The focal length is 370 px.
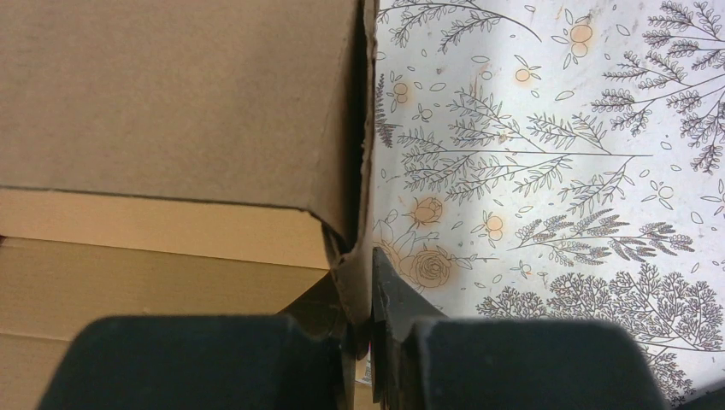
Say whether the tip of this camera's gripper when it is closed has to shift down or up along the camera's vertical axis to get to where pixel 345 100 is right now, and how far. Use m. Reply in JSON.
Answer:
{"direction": "up", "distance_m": 0.039}

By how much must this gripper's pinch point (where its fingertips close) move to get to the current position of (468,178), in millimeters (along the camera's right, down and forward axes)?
(69, -39, 97)

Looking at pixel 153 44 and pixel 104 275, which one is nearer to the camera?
pixel 153 44

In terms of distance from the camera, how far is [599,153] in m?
0.234

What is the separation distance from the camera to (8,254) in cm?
25.1

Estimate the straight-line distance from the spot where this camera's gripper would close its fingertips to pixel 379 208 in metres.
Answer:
0.109

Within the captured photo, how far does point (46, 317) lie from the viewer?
234 mm

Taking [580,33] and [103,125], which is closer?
[103,125]

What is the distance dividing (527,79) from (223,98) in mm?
224

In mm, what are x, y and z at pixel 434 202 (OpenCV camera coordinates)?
(46, -5, 251)

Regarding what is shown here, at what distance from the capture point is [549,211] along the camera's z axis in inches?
9.50

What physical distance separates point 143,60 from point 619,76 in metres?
0.263

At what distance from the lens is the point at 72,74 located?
0.221 ft

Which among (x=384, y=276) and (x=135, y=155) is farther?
(x=384, y=276)

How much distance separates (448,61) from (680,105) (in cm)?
14.5

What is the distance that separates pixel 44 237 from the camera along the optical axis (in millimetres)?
249

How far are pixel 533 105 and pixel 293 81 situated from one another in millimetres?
214

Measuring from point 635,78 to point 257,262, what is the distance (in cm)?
26.8

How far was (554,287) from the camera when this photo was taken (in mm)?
244

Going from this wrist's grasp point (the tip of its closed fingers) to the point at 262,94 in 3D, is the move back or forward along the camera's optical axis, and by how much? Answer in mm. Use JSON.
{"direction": "back", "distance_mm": 84}

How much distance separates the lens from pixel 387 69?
249mm

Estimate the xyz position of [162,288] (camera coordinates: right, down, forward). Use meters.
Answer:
(-0.132, 0.051, 0.238)

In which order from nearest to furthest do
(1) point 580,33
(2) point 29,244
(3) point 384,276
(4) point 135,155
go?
(4) point 135,155, (3) point 384,276, (1) point 580,33, (2) point 29,244

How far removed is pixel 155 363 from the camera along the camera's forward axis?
1.22 inches

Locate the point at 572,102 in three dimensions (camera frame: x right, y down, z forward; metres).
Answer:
(0.132, -0.068, 0.234)

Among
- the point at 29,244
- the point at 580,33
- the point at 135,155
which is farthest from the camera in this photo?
the point at 29,244

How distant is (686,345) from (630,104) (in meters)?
0.159
